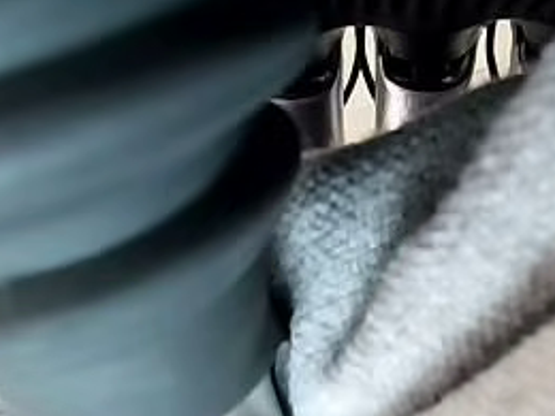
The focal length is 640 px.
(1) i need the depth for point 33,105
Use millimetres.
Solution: 45
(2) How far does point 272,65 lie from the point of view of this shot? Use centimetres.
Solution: 5.5
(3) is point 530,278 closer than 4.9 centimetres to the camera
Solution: nope
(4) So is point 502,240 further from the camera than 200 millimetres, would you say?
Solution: nope
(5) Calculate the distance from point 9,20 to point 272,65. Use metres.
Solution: 0.020
